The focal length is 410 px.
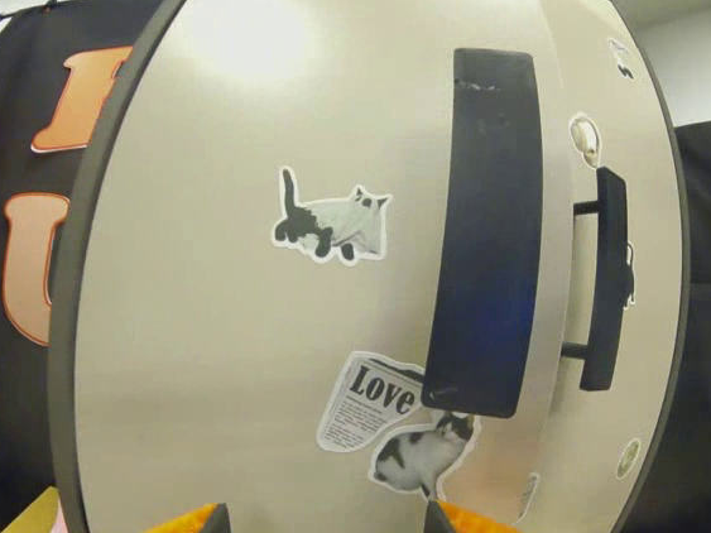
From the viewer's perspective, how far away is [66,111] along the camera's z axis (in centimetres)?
56.0

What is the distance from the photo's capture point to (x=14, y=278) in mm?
510

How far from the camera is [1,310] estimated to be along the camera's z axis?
0.50 m

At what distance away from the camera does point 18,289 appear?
20.14 inches

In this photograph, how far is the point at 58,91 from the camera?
0.56 meters

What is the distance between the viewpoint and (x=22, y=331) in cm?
50.3

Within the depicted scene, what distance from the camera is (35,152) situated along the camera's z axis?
1.755 feet
